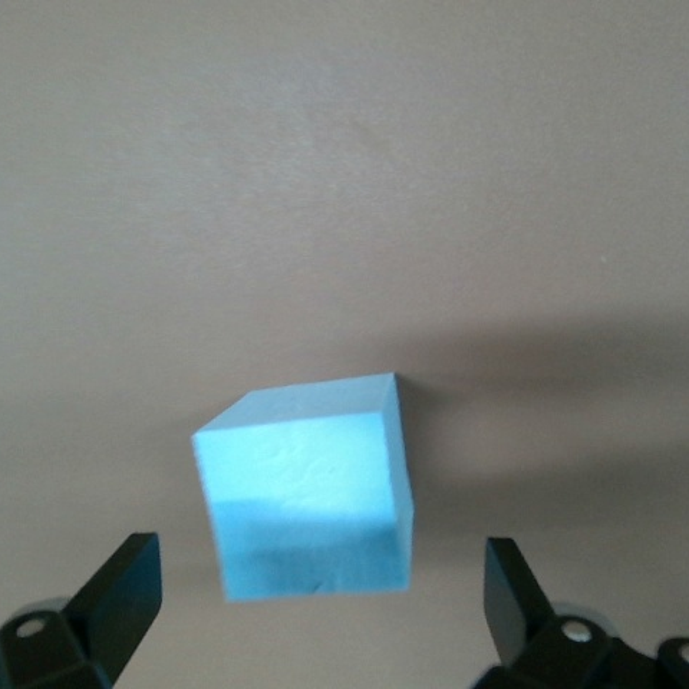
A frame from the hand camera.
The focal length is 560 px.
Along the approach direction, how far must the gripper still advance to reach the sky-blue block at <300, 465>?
7 mm.

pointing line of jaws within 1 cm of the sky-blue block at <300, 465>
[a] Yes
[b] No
b

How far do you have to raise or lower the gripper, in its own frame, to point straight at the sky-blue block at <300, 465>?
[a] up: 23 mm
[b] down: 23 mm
a

